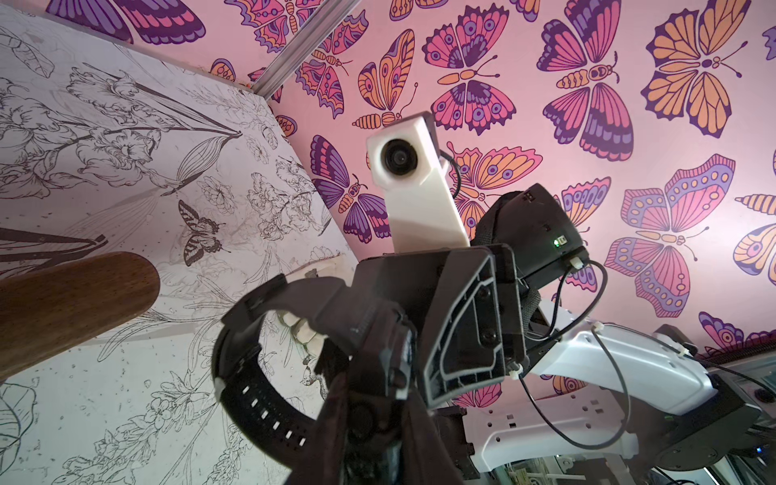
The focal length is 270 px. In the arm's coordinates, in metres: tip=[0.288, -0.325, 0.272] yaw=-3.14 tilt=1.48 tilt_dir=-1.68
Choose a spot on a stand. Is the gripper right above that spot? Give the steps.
Stand: pixel (76, 302)
Spot straight below the gripper: (273, 436)
Gap right in the image ≈ -0.092 m
Gap up in the image ≈ 0.073 m
Image right, in the arm's axes = (cos(yaw), sin(yaw)) = (cos(-3.14), sin(-3.14)) = (-1.000, -0.002)
Image up, in the arm's axes = (-sin(yaw), cos(yaw)) = (0.002, -1.000)
Move = gap right × image right + gap up × image up = -0.092 × (-1.000, -0.002) + 0.073 × (0.002, -1.000) = (0.092, -0.073) m
Target = tip + move = (0.288, -0.325) + (0.092, -0.073) = (0.380, -0.398) m
Distance to move = √(0.092² + (-0.073)²) = 0.117 m
Lined up (within 0.02 m)? 0.117 ≥ 0.02, so no
